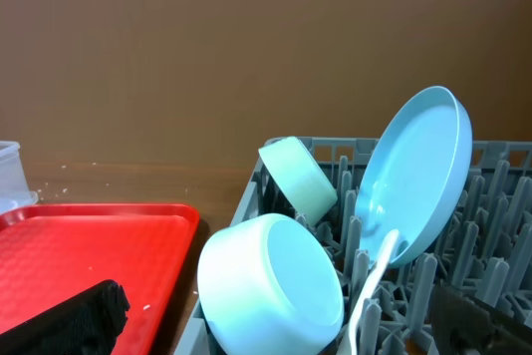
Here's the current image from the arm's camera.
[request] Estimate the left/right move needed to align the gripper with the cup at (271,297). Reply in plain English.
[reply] Around 0.3 centimeters left.
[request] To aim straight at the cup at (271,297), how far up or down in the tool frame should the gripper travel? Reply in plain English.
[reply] Move 7.3 centimeters down.
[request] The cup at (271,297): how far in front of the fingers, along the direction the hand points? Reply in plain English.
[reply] 7.4 centimeters along the approach axis.
